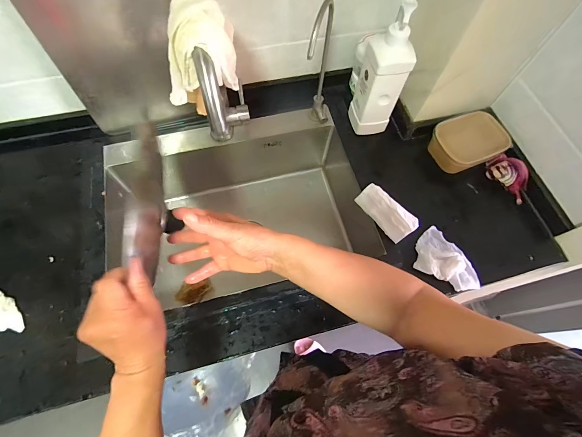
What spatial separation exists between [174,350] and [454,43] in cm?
73.1

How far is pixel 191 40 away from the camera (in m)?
0.361

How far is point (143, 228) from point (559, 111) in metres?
0.941

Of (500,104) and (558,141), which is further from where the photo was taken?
(500,104)

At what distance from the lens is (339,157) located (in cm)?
74.5

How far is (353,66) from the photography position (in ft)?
2.329

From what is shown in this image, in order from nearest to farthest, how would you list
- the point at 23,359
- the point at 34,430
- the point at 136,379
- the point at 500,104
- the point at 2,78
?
1. the point at 136,379
2. the point at 23,359
3. the point at 2,78
4. the point at 500,104
5. the point at 34,430

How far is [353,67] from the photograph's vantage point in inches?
28.01

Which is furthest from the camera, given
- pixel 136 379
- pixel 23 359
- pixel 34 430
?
pixel 34 430

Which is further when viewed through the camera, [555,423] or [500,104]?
[500,104]

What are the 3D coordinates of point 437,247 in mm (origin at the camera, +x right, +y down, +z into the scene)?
(300, 59, 610)

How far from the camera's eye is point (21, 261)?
22.20 inches

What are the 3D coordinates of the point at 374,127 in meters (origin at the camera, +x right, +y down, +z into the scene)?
(0.197, -0.216, 0.706)

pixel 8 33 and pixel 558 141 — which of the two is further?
pixel 558 141

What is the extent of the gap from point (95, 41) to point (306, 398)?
2.241 ft

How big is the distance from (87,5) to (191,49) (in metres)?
0.322

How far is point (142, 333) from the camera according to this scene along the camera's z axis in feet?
0.970

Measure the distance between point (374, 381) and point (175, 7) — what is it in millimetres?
490

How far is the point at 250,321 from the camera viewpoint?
55.0 cm

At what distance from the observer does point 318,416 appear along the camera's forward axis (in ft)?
0.922

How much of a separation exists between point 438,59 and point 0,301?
92.1cm

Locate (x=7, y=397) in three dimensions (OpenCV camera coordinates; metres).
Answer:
(-0.468, 0.295, 0.492)

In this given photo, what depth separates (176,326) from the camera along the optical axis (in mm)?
531
